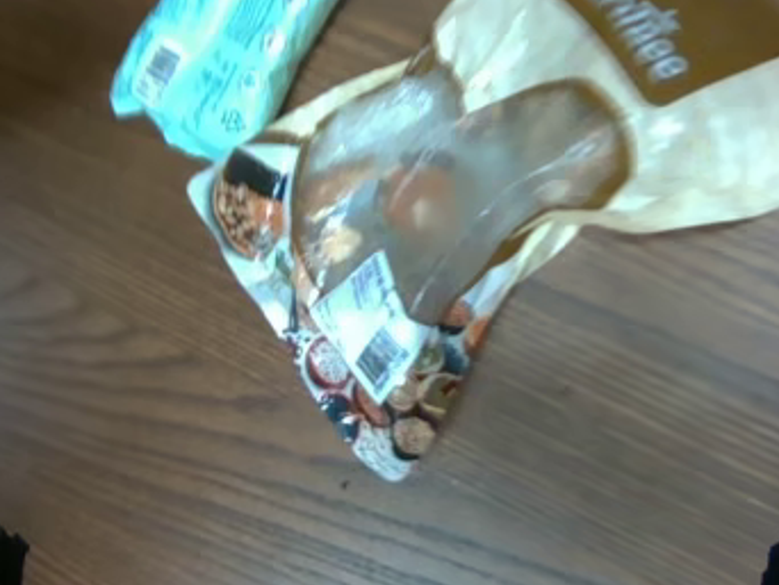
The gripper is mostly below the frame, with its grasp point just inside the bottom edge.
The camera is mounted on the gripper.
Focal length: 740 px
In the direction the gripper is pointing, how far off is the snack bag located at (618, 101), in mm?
Projected onto the approach axis, the distance from the fingertips to the snack bag located at (618, 101) comes to 163 mm.

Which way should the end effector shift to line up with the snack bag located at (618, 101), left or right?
For alignment with the snack bag located at (618, 101), the direction of travel is right.

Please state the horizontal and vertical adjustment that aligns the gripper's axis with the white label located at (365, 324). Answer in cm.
The alignment correction needed for the white label located at (365, 324) in gripper coordinates is 1.8 cm to the left and 5.1 cm down.

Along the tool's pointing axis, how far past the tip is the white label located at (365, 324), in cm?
The fingertips would come level with the white label located at (365, 324) after a forward move of 16.8 cm.

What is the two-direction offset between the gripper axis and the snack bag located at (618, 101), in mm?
Aligning the claw with the snack bag located at (618, 101) in the tool frame takes 63 mm to the right and 30 mm up.

